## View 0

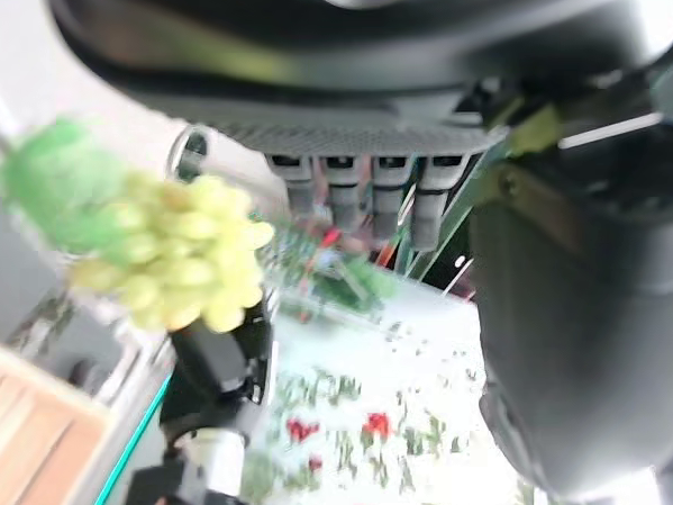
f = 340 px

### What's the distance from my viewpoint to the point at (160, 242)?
About 19.4 cm.

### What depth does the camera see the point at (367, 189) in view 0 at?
About 15.9 cm.

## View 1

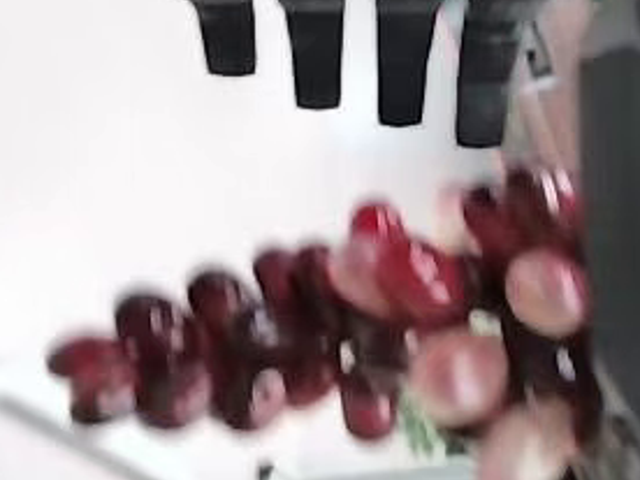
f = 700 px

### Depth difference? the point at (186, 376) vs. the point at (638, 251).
About 13.5 cm.

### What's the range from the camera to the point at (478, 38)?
About 13.7 cm.

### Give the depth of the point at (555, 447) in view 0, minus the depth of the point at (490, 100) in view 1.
-9.2 cm.

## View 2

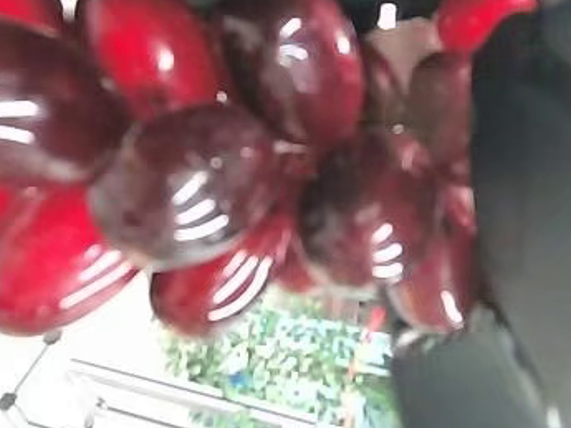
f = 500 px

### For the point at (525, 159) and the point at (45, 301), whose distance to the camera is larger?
The point at (45, 301).

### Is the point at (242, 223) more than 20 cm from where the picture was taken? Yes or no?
No.

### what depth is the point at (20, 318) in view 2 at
About 8.8 cm.

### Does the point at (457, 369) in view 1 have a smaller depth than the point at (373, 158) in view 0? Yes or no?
No.

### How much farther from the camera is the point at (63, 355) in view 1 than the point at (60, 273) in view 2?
11.9 cm.

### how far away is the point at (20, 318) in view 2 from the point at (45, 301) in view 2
About 0.6 cm.

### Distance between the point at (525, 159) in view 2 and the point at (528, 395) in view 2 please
About 5.3 cm.

